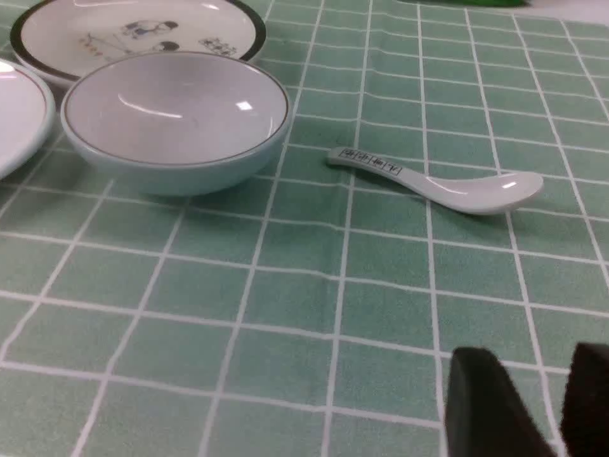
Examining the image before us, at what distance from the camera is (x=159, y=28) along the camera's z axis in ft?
1.601

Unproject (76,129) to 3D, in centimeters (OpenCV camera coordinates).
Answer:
(-12.4, -5.4, 31.9)

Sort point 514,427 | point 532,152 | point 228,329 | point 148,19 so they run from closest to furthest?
point 514,427 < point 228,329 < point 532,152 < point 148,19

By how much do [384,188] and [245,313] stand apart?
12.8 centimetres

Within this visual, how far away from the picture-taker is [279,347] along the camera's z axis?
0.261 metres

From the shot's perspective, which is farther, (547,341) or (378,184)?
(378,184)

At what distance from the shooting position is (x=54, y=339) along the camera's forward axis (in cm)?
25.9

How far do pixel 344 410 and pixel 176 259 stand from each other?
0.119 meters

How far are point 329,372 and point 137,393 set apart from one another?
8.1 cm

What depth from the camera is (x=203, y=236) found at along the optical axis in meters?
0.313

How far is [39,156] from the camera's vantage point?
1.180ft

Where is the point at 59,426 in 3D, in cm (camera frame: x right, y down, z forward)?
(-9.6, 7.8, 22.9)

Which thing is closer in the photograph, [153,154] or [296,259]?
[296,259]

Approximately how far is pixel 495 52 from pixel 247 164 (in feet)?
1.006

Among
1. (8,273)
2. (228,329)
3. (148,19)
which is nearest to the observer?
(228,329)

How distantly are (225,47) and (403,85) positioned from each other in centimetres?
14.5

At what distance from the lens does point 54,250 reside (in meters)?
0.300

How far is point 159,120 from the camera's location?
387mm

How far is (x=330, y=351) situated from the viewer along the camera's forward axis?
0.853ft

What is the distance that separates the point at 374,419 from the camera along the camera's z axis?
235 mm

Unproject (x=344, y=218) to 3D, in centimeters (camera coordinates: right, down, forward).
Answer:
(2.3, -0.6, 33.0)

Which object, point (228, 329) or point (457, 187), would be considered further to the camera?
point (457, 187)
